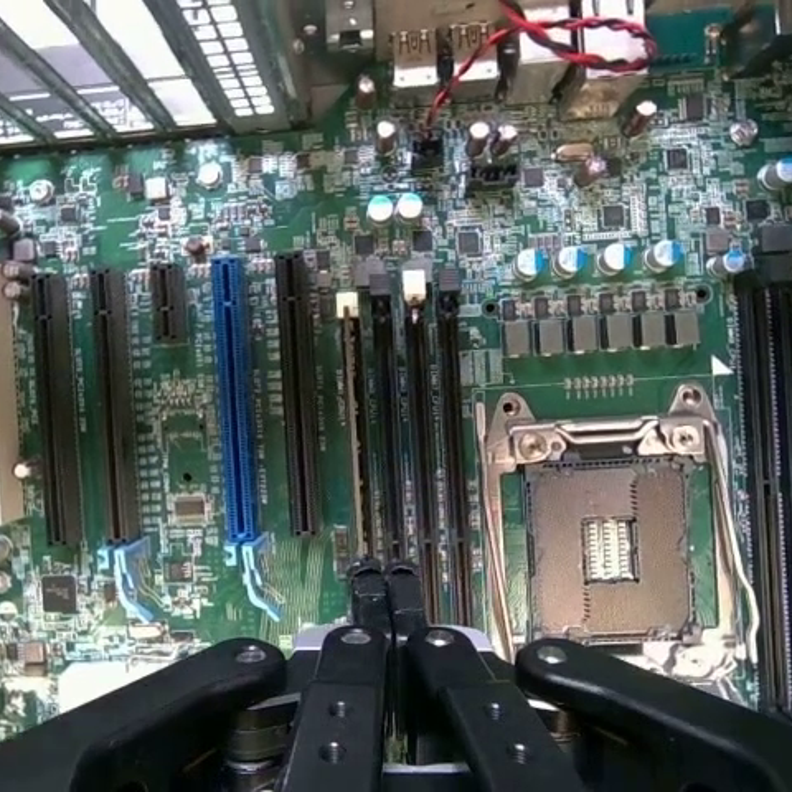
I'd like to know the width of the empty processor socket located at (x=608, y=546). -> 2 inches.
